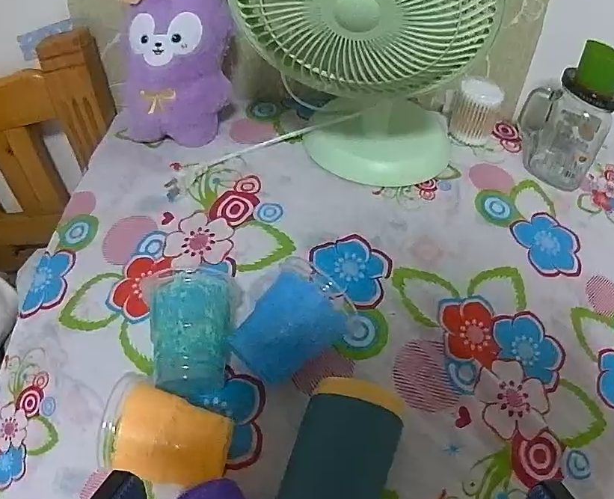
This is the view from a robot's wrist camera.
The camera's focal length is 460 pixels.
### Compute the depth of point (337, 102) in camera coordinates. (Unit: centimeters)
55.4 centimeters.

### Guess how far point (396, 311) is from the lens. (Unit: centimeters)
39.0 centimeters.

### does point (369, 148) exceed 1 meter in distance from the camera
No.

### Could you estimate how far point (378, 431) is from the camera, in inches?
10.7 inches.

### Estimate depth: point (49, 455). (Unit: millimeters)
305 millimeters.

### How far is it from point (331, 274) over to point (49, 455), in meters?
0.293 meters.

